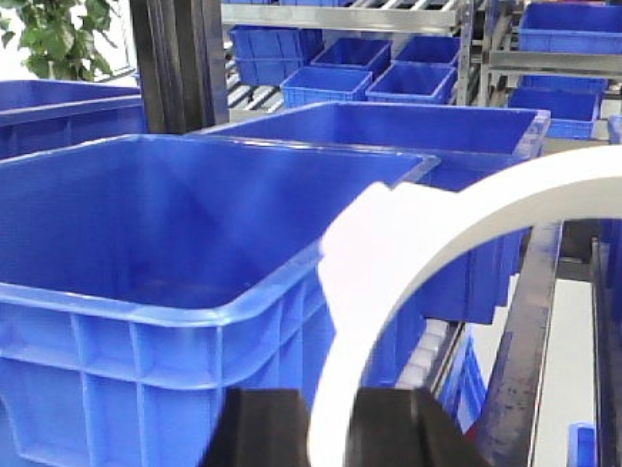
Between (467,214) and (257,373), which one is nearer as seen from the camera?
(467,214)

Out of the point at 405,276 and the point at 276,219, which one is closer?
the point at 405,276

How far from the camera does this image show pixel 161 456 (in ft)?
0.97

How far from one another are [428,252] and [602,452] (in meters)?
0.48

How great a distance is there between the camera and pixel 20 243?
56.0cm

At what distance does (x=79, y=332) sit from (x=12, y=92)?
1.04 meters

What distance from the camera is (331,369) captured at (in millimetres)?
109

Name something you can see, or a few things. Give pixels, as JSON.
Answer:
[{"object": "open bin", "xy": [83, 286]}]

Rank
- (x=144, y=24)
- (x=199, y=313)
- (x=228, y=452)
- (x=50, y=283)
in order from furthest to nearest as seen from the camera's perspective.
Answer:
(x=144, y=24) > (x=50, y=283) > (x=199, y=313) > (x=228, y=452)

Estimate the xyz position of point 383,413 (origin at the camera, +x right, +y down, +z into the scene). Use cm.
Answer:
(1.1, 2.6, 10.1)

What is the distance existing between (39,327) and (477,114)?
80.8 centimetres

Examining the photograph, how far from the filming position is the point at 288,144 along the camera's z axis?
662 mm

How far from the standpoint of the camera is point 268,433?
0.10 meters

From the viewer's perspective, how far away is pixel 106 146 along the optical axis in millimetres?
661

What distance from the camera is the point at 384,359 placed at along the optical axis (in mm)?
540

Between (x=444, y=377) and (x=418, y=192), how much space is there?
21.14 inches

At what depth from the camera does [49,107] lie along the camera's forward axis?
0.86 m

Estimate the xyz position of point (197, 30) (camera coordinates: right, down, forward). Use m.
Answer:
(-0.153, -0.277, 0.975)
